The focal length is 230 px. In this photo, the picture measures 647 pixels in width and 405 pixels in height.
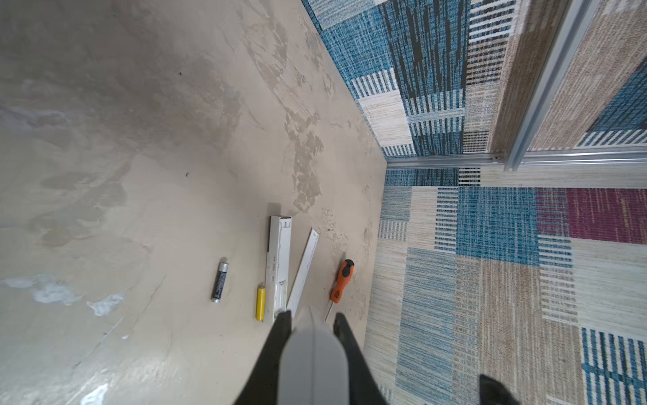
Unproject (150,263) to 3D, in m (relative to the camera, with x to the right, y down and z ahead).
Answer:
(-0.150, 0.060, 0.212)

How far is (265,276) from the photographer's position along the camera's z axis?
0.341 m

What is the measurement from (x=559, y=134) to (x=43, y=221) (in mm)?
961

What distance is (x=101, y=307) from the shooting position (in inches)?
7.24

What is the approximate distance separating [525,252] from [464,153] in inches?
12.78

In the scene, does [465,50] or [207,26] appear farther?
[465,50]

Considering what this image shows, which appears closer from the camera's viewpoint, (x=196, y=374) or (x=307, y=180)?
(x=196, y=374)

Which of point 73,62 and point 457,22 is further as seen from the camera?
point 457,22

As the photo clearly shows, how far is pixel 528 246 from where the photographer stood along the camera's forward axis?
635 millimetres

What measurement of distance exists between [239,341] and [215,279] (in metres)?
0.099

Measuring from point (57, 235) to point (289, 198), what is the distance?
0.876 ft

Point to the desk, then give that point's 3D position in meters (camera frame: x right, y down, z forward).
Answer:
(140,176), at (-0.152, -0.016, 0.203)

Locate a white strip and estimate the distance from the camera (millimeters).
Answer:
(304, 270), 425 millimeters

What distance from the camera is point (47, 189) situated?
6.20 inches

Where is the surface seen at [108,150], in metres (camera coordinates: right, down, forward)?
(-0.164, -0.034, 0.184)

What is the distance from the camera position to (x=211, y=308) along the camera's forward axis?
0.268 metres

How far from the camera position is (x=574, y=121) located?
543 millimetres

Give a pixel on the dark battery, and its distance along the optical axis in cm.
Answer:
(219, 279), 26.8 cm

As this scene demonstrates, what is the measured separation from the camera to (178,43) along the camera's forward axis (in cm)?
22.6

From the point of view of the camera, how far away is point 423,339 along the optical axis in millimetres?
693
